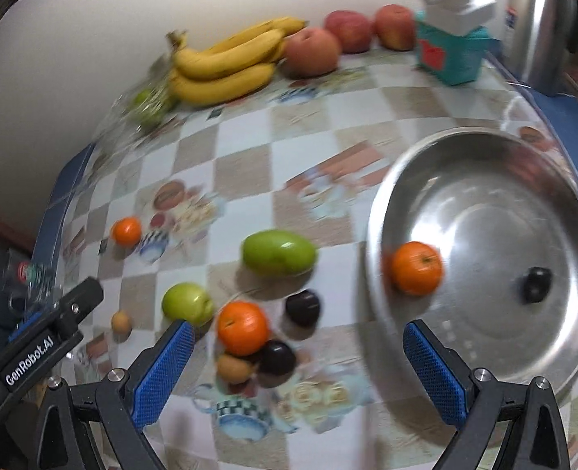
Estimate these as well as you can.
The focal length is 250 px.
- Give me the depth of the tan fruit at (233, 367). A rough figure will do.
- 6 inches
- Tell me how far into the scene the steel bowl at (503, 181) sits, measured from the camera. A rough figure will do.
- 6 inches
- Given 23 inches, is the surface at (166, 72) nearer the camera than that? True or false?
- true
